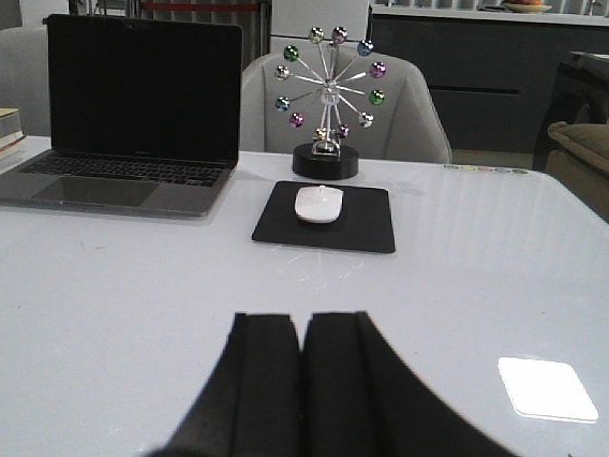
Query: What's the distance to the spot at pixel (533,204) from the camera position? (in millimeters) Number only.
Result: 748
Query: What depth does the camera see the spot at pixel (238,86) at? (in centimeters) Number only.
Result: 79.4
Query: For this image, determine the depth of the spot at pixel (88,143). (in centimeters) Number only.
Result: 82.9
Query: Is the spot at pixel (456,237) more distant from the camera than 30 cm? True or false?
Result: true
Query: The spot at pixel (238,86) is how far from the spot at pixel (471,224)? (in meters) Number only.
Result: 0.394
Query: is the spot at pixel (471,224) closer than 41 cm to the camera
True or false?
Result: false
